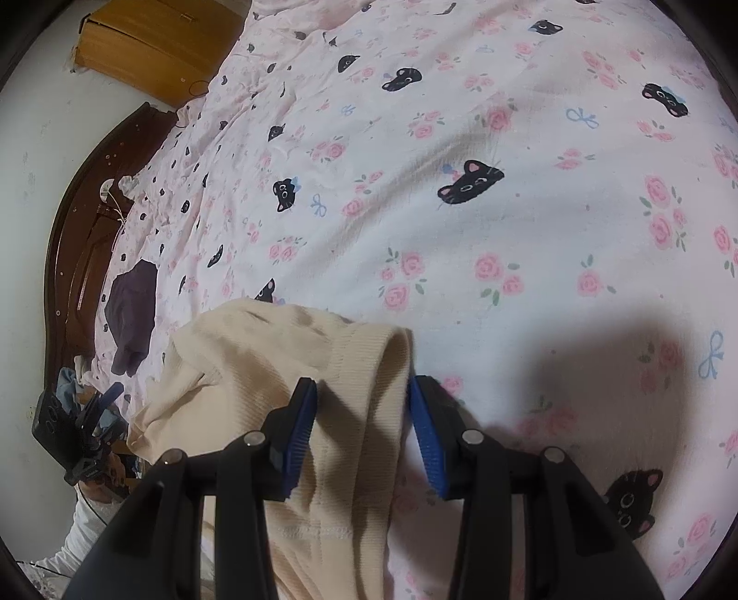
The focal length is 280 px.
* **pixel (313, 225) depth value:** 180 millimetres
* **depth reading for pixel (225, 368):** 139 millimetres
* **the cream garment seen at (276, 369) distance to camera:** 138 millimetres
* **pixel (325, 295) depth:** 153 millimetres
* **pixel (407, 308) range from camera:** 123 millimetres
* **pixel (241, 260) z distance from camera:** 231 millimetres
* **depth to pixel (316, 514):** 105 millimetres
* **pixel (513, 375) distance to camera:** 91 millimetres
